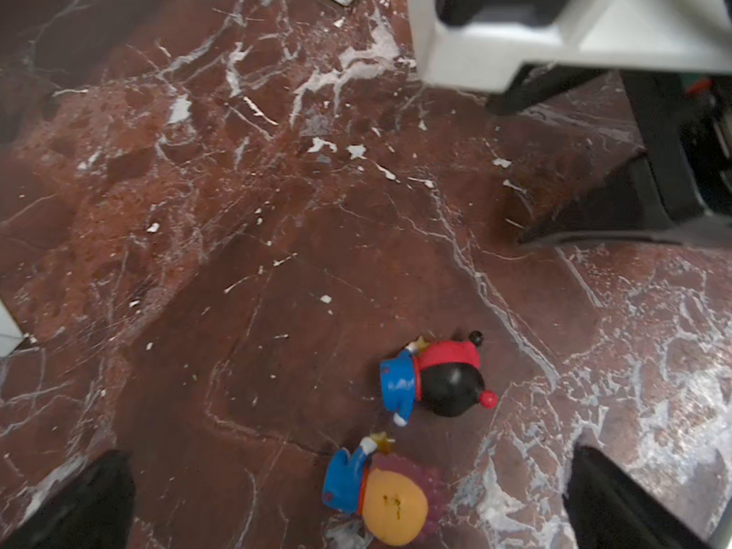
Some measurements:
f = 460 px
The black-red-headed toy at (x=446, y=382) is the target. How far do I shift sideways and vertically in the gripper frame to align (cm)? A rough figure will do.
right: 4, then down: 6
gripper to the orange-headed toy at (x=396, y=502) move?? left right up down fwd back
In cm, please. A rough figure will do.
right: 2, then down: 8, then forward: 5
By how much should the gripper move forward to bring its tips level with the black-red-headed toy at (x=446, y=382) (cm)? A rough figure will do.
8
